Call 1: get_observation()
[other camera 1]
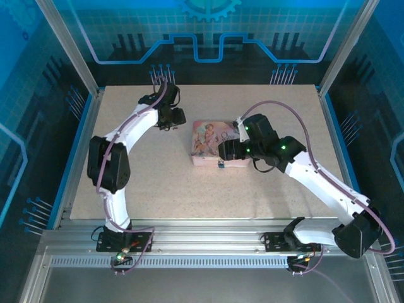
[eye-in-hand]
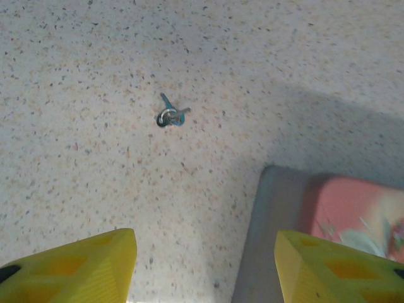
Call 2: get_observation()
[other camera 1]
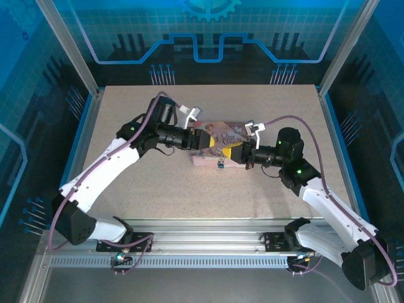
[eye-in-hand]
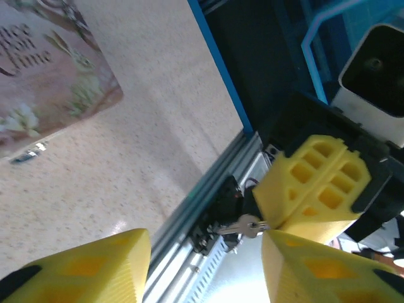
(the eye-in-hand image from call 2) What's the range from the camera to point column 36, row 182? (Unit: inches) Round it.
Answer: It's roughly 12 inches from the lens.
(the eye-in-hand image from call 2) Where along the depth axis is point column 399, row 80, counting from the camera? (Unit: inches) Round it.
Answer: Somewhere near 5 inches.
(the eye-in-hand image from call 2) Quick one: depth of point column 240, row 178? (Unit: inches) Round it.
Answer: 26 inches, roughly.
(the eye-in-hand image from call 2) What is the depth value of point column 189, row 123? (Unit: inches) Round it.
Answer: 21 inches from the camera.
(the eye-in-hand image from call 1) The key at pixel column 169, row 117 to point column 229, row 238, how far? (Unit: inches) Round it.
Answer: Estimated: 5 inches.
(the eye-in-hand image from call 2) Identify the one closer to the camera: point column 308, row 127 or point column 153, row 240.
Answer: Point column 308, row 127 is closer.
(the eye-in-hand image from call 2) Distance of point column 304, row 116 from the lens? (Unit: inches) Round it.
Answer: 7 inches.
